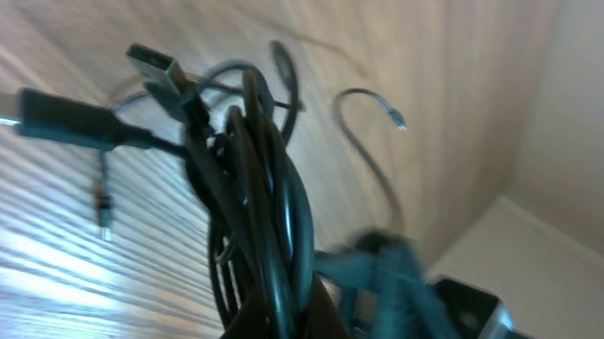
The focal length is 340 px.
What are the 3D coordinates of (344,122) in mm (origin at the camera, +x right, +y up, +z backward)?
(41, 46, -332)

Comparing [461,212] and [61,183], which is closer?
[61,183]

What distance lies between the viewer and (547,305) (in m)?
0.831

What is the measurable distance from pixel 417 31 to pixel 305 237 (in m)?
0.306

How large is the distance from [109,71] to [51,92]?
0.096 ft

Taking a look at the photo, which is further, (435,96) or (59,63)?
(435,96)

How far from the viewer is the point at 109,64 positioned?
0.578 ft

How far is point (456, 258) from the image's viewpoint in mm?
939

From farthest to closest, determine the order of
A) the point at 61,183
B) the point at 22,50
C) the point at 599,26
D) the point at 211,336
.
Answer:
1. the point at 599,26
2. the point at 211,336
3. the point at 61,183
4. the point at 22,50

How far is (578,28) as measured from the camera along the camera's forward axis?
0.504m

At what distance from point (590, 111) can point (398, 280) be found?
26.19 inches

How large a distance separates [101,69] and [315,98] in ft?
0.533

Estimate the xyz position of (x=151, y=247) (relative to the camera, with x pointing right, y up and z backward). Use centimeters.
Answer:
(-12.0, -6.2, -26.6)

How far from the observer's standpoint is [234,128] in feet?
0.296

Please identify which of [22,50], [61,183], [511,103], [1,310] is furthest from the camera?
[511,103]

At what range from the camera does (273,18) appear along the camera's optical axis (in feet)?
0.727

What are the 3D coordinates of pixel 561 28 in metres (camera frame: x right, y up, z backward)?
(0.395, 0.215, -0.520)

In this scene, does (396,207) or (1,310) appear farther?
(396,207)

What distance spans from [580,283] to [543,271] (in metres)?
0.074

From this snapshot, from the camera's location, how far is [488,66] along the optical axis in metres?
0.457

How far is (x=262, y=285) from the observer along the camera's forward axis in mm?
71

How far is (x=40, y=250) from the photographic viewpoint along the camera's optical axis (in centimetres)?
21.0

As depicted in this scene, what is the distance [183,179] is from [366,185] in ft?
0.818
